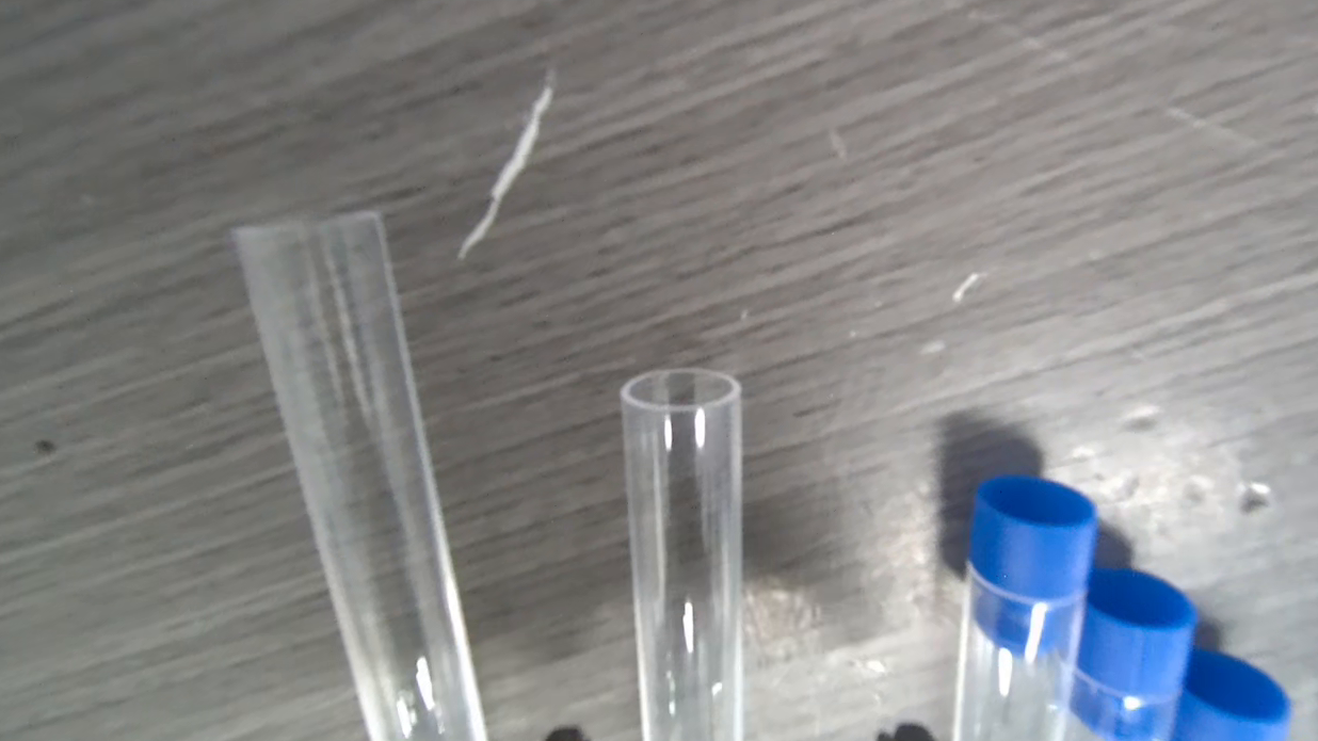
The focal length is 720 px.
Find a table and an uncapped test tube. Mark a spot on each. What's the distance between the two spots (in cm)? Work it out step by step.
Table: at (14, 80), depth ≈ 8.7 cm
Uncapped test tube: at (687, 579), depth ≈ 10.5 cm
Offset in the image plane ≈ 10.2 cm
Depth offset = 10.5 - 8.7 = 1.8 cm
Straight-line distance = sqrt(offset in the image plane^2 + depth offset^2) = sqrt(10.2^2 + 1.8^2) = 10.4 cm
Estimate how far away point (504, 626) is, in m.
0.108
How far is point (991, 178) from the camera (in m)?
0.092
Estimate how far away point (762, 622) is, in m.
0.109
